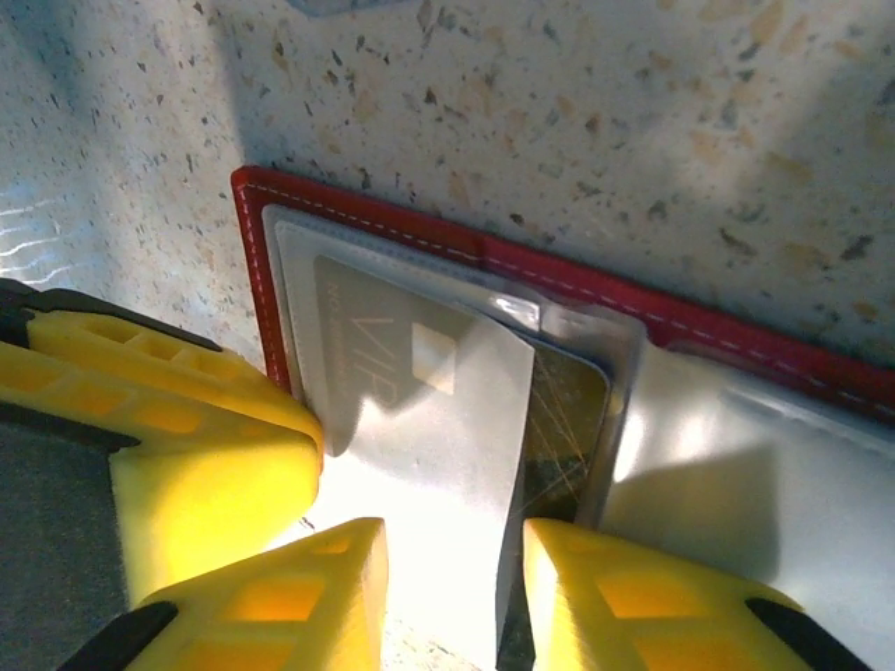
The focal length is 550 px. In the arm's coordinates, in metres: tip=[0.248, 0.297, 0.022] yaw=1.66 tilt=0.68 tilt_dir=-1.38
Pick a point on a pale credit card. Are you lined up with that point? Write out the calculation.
Pale credit card: pixel (420, 407)
Where the gripper would land if lowered vertically: (483, 517)
Gap right in the image ≈ -0.013 m
Gap up in the image ≈ 0.018 m
Image right, in the arm's axes = (cos(yaw), sin(yaw)) = (cos(1.66), sin(1.66)) = (-0.089, 0.996)
Image up, in the arm's axes = (-sin(yaw), cos(yaw)) = (-0.996, -0.089)
Move = gap right × image right + gap up × image up = -0.013 × (-0.089, 0.996) + 0.018 × (-0.996, -0.089) = (-0.017, -0.015) m
Goal = tip + move = (0.248, 0.297) + (-0.017, -0.015) = (0.231, 0.282) m
Distance to move = √((-0.017)² + (-0.015)²) = 0.023 m
Lined up (within 0.02 m)? 0.023 ≥ 0.02, so no
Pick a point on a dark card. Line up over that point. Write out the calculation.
Dark card: pixel (567, 420)
Where the gripper would land if lowered vertically: (483, 517)
Gap right in the image ≈ 0.014 m
Gap up in the image ≈ 0.029 m
Image right, in the arm's axes = (cos(yaw), sin(yaw)) = (cos(1.66), sin(1.66)) = (-0.089, 0.996)
Image up, in the arm's axes = (-sin(yaw), cos(yaw)) = (-0.996, -0.089)
Move = gap right × image right + gap up × image up = 0.014 × (-0.089, 0.996) + 0.029 × (-0.996, -0.089) = (-0.030, 0.011) m
Goal = tip + move = (0.248, 0.297) + (-0.030, 0.011) = (0.218, 0.308) m
Distance to move = √((-0.030)² + 0.011²) = 0.032 m
Lined up to begin with (within 0.02 m)? 0.032 ≥ 0.02, so no
